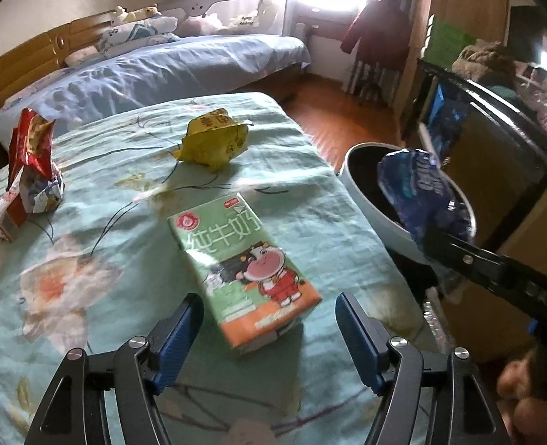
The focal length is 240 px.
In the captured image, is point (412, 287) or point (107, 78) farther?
point (107, 78)

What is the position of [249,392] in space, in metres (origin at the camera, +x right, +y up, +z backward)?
(-0.011, -0.085, -0.096)

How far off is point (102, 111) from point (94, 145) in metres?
0.25

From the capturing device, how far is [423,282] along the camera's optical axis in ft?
0.75

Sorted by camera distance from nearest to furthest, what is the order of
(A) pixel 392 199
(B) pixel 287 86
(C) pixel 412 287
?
1. (A) pixel 392 199
2. (C) pixel 412 287
3. (B) pixel 287 86

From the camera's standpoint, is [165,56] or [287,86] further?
[287,86]

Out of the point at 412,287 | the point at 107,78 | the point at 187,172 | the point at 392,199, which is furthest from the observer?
the point at 107,78

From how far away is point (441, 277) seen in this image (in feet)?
0.46

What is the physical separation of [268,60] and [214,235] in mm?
1222

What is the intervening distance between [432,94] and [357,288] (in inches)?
46.38

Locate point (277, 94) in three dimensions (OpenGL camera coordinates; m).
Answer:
(0.031, 0.820, -1.360)

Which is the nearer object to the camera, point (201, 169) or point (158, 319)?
point (158, 319)

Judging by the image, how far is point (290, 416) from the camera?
3.46 inches

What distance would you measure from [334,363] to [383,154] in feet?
1.04

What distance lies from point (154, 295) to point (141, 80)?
0.60 metres

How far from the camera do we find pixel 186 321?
3.55 inches

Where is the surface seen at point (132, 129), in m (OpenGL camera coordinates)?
(-0.195, 0.133, -0.268)

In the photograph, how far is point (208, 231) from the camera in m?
0.12

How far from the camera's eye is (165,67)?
20.56 inches

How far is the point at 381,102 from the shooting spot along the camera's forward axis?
6.501 feet

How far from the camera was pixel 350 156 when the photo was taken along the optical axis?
0.29 m

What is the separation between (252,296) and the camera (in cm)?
10.0

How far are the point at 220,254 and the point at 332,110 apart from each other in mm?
1836
